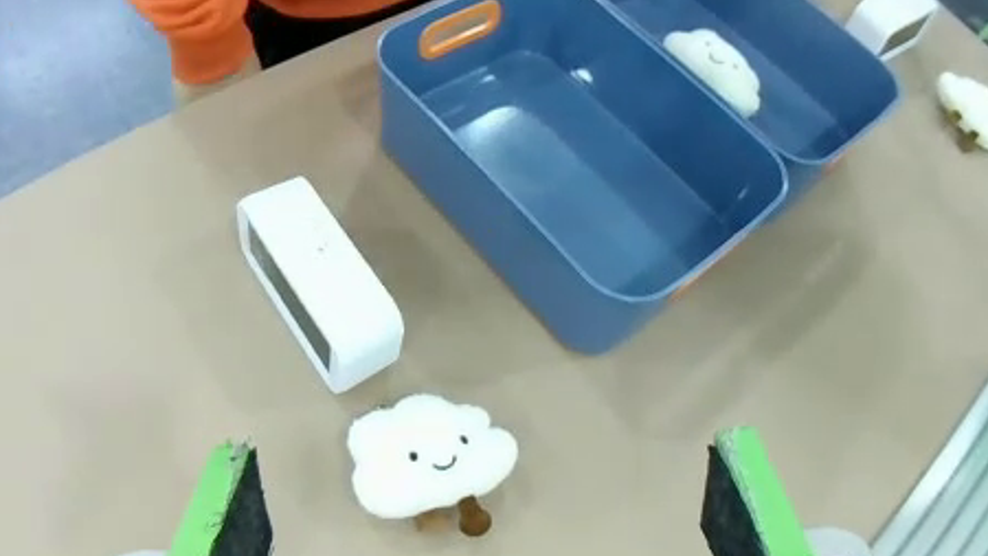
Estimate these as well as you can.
(1) How big is the fluffy white plush at (427, 451) along its longest side?
Solution: It's about 97mm long.
(2) The fluffy white plush at (427, 451) — how wide is it in reality?
Solution: Approximately 69mm.
(3) How far away from the viewer does the fluffy white plush at (427, 451) sit?
Solution: About 451mm from the camera.
